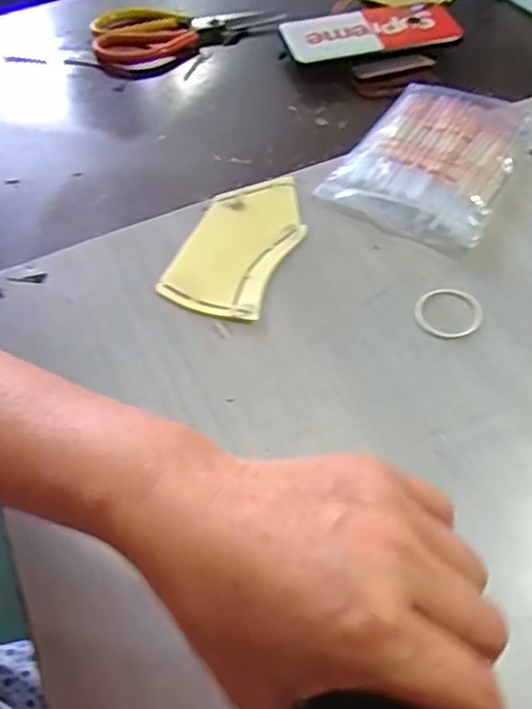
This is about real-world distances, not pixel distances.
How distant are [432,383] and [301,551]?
197 millimetres

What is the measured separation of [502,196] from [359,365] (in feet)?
0.629

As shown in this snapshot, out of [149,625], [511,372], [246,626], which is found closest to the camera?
[246,626]

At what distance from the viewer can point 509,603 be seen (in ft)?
0.923

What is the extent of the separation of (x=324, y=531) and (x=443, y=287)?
250 mm

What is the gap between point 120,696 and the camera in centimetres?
26.4

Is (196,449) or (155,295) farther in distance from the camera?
(155,295)

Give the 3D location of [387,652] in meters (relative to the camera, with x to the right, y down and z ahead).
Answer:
(0.036, 0.089, 0.179)

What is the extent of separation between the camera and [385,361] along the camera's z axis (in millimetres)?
374

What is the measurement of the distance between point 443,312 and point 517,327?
4.7 centimetres

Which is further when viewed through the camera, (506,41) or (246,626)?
(506,41)

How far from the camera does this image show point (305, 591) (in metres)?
0.187

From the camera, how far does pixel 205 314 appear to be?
15.84 inches

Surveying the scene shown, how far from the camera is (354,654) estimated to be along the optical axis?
0.180m

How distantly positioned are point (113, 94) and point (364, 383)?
363 millimetres

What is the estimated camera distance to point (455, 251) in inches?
16.76

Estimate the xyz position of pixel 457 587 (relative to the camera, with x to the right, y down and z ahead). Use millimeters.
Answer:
(65, 79, 203)

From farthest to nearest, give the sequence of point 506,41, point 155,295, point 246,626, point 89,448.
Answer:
point 506,41
point 155,295
point 89,448
point 246,626

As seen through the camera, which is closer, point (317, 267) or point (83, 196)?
point (317, 267)

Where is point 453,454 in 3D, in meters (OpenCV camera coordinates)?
(0.104, 0.056, 0.336)

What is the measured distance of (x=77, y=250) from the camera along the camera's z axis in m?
0.441

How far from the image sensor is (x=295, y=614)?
18.6 centimetres

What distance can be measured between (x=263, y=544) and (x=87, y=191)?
0.369 meters
